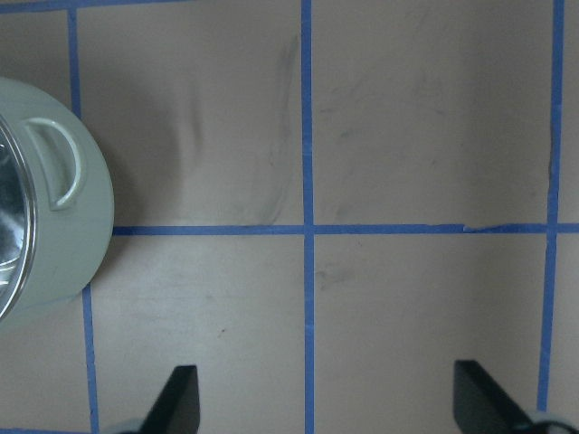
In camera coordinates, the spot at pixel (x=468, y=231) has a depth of 41.2 cm.
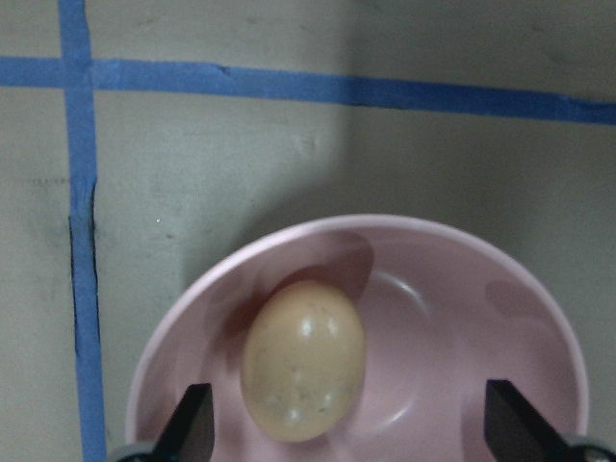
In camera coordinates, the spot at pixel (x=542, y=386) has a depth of 14.2 cm.
